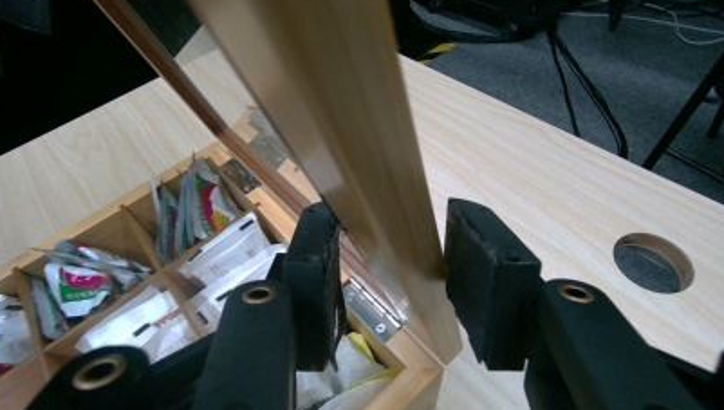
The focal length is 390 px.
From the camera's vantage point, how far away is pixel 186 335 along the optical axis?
217 mm

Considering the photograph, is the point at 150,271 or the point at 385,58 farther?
the point at 150,271

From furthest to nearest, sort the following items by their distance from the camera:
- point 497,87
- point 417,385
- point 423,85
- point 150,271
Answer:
1. point 497,87
2. point 423,85
3. point 150,271
4. point 417,385

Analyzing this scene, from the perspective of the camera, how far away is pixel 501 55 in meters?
1.547

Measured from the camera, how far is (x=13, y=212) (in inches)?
14.98

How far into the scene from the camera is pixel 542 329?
0.224 feet

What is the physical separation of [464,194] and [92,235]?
0.282 metres

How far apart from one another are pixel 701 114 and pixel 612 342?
157.6cm

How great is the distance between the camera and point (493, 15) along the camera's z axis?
1572 mm

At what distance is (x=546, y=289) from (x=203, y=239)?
21.5 centimetres

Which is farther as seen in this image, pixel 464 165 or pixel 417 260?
pixel 464 165

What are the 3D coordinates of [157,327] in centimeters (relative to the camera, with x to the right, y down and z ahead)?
(-11.6, 7.0, 22.2)

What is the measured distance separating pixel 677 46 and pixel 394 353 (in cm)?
185.6

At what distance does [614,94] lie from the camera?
1.338 meters

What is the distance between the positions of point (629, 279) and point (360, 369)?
0.205 metres

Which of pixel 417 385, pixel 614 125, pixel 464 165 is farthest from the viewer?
pixel 614 125

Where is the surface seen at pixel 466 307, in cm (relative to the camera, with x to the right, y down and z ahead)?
(2.4, 2.3, 8.9)

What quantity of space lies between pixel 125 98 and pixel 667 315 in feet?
1.923

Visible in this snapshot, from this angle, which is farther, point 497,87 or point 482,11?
point 482,11

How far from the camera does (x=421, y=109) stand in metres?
0.416

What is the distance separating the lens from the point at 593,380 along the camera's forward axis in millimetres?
50

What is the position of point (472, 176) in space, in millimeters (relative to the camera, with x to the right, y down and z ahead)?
(98, -26, 350)

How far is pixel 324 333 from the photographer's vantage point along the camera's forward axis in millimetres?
76
